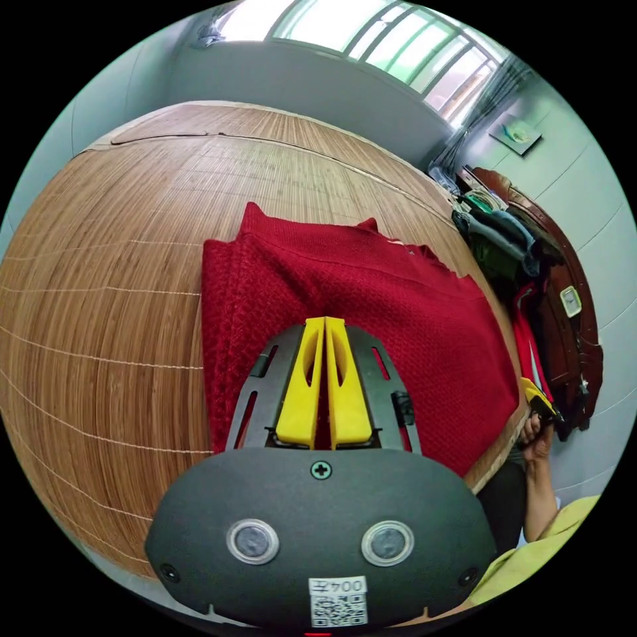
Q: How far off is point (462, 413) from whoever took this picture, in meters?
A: 0.172 meters.
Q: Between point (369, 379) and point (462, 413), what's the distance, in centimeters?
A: 19.4 centimeters.
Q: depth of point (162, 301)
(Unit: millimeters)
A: 133 millimeters.
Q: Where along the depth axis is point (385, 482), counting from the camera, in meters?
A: 0.041 meters.
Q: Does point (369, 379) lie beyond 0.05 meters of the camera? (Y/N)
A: Y.
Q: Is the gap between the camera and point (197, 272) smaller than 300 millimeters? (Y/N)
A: Y.
